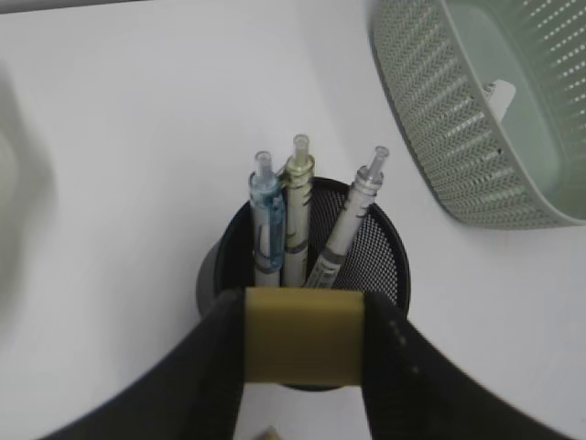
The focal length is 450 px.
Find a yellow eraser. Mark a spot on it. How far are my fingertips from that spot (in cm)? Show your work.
Where the fingertips would meet: at (301, 322), depth ≈ 12.0 cm
Yellow eraser: at (302, 336), depth ≈ 10.9 cm
Forward = object depth - fingertip depth = 10.9 - 12.0 = -1.1 cm
Right of the fingertips ≈ 0.0 cm
Down from the fingertips ≈ 0.0 cm
Total distance = √(forward² + right² + down²) = √((-1.1)² + 0.0² + 0.0²) = 1.1 cm
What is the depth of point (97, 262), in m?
0.252
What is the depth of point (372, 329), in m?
0.101
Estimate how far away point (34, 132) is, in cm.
25.9
